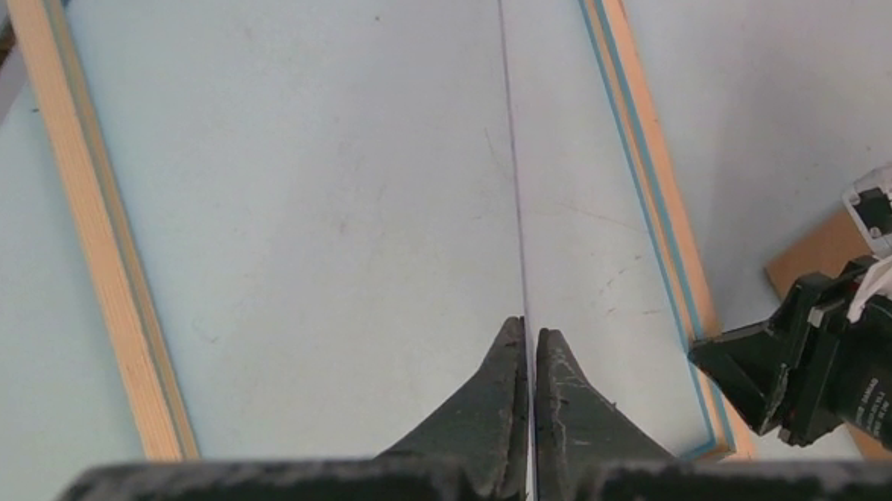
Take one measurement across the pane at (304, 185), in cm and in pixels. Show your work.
Real size ≈ 21.7 cm
Edge pixels: (125, 201), (512, 167)
Size in pixels = √((512 − 125)² + (201 − 167)²) = 388 px
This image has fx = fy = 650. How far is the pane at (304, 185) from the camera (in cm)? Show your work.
Depth = focal length × real size / size in pixels = 650 × 21.7 / 388 = 36.4 cm
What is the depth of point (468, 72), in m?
0.414
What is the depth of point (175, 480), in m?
0.034
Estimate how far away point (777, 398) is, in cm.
36.4
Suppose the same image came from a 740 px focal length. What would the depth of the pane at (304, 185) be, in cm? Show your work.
Depth = focal length × real size / size in pixels = 740 × 21.7 / 388 = 41.4 cm
